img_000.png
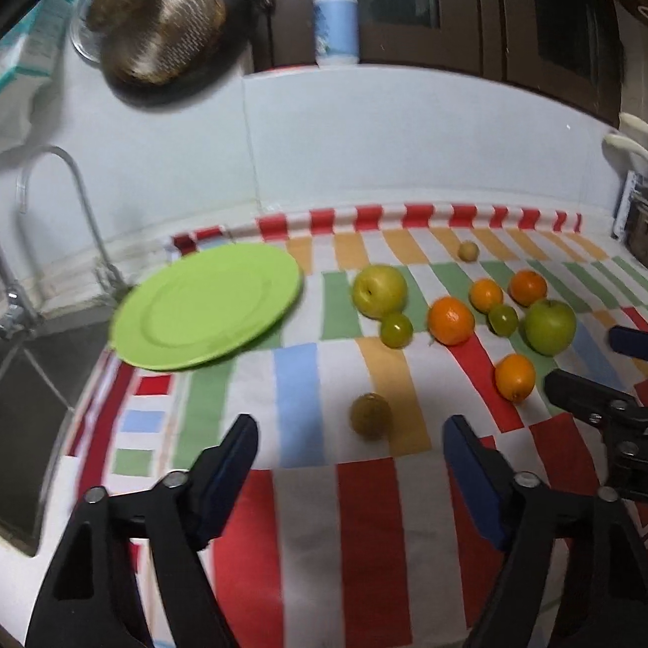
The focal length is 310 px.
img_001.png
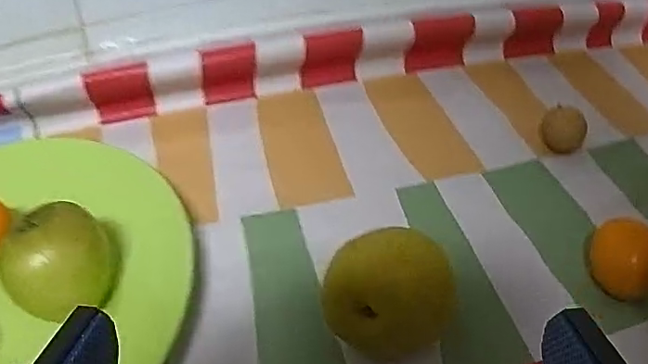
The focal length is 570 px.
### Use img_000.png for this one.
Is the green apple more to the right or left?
Right.

